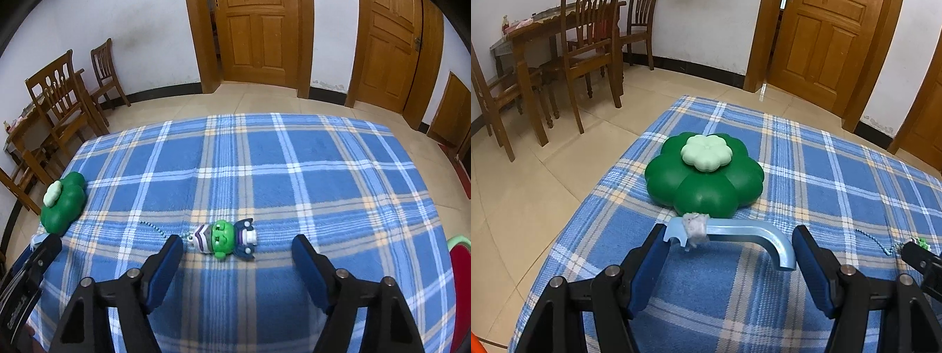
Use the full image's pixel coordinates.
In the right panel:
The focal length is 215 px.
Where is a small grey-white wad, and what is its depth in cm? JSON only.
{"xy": [696, 225], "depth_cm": 10.7}
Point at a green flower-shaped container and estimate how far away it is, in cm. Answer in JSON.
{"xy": [704, 178], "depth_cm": 15.1}
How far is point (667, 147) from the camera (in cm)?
17.5
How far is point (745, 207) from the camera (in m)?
0.172
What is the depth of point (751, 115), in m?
0.282
